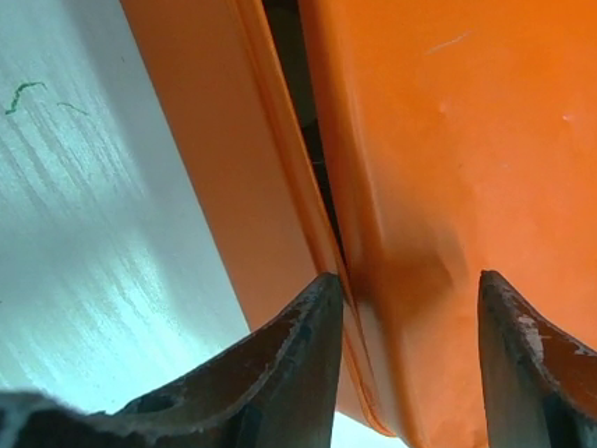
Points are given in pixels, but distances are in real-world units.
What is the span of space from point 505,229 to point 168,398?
0.10m

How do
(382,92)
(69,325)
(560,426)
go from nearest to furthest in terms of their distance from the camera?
(560,426), (382,92), (69,325)

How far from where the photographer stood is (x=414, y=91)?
131 mm

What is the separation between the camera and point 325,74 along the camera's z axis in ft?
0.41

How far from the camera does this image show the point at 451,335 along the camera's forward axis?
149 millimetres

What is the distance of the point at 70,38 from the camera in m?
0.16

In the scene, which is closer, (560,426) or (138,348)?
(560,426)

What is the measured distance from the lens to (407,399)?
149 millimetres

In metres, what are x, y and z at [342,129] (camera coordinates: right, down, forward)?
(0.010, -0.020, 0.128)

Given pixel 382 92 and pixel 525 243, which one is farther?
pixel 525 243

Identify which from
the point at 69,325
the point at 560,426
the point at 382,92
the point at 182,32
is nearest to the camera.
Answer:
the point at 560,426

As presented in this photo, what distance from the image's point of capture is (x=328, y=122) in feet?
0.42

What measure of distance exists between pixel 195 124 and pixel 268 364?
0.09 meters

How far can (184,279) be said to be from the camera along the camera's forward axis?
19.1cm

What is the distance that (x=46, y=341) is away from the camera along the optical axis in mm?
171

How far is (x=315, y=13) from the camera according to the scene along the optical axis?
0.401ft

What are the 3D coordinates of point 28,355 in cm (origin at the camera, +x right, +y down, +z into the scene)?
(-6.7, 3.3, 16.9)

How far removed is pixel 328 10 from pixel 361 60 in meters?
0.01

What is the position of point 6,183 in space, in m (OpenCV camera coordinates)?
(-0.069, -0.010, 0.160)

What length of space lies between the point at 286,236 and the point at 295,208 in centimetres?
1.2

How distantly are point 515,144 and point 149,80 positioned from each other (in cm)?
10.2

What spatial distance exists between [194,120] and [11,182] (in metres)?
0.04
